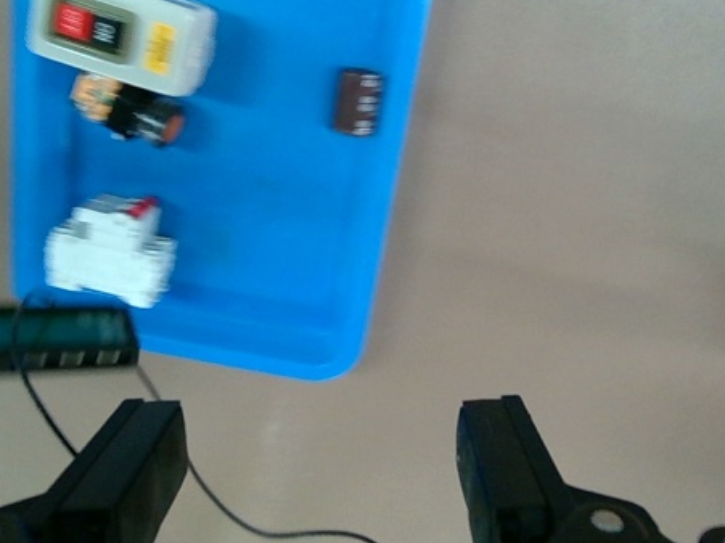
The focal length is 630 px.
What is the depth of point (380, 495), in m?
0.546
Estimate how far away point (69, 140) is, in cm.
45.2
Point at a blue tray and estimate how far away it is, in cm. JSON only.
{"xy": [277, 201], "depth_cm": 46.1}
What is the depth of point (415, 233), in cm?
46.5
